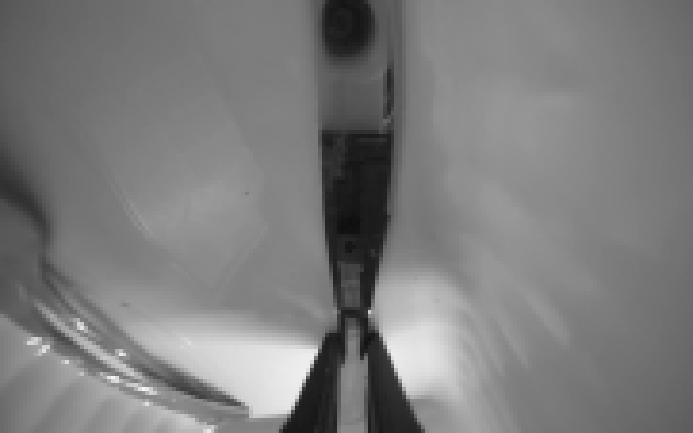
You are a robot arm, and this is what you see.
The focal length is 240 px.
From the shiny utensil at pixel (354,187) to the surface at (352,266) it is 1 inch.
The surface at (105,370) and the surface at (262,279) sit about 3 inches from each other.
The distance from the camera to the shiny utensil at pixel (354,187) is 2 inches.
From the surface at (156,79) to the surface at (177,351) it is 4 inches.
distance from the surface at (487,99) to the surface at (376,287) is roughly 2 inches
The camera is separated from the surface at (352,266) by 3 inches.
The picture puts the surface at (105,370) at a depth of 4 inches.
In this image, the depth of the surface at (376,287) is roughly 3 inches.
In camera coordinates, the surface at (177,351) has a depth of 4 inches.
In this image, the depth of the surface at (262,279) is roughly 3 inches.
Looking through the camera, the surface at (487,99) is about 2 inches away.
